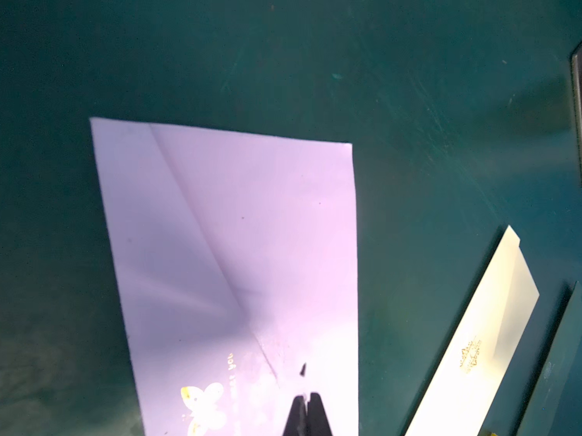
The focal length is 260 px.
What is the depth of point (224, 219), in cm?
11.0
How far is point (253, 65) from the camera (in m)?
0.11
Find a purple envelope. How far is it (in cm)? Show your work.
Pixel: (229, 224)
Endpoints: (118, 291), (357, 289)
Size in the image = sqrt((357 - 118)**2 + (291 - 289)**2) = 239 px
Physical size ~ 11.2 cm
Depth = focal length * physical size / size in the image = 260 * 11.2 / 239 = 12.2 cm
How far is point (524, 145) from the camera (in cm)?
22.5
